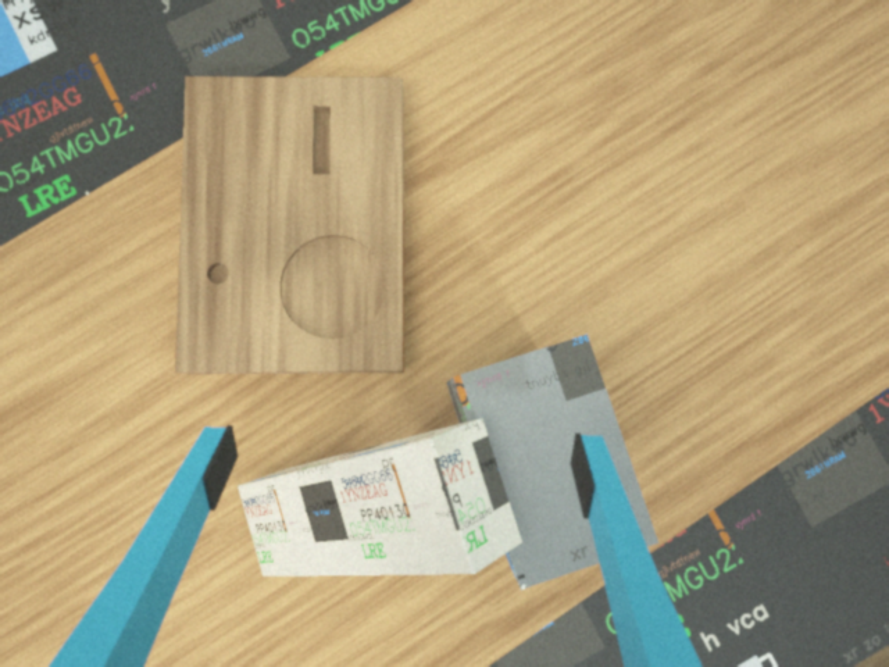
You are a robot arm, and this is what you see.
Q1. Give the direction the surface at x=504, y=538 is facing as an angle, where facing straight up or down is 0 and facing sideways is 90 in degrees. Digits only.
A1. 43

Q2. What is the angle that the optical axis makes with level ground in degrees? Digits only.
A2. 84

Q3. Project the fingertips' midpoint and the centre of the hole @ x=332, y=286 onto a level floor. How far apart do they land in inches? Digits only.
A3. 3.0

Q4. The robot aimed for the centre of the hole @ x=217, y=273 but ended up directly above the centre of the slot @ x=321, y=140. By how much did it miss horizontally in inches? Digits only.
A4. 3.2

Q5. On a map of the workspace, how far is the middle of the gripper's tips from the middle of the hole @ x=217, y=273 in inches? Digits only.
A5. 4.7

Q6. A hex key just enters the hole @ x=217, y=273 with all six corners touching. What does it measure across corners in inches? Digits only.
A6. 0.4

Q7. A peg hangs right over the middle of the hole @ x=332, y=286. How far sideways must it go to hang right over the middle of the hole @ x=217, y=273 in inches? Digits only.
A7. 2.2

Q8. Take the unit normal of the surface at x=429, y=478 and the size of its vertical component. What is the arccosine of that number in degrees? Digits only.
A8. 47

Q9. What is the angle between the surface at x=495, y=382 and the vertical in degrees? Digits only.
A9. 90

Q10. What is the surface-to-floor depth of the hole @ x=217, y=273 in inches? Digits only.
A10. 0.2

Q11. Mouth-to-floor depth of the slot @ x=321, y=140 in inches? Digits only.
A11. 0.3

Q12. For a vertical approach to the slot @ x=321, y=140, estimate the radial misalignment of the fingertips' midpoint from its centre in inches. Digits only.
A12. 5.8

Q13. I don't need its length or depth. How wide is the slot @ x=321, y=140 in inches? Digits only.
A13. 0.3

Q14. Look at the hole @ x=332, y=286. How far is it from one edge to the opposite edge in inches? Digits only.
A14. 2.0

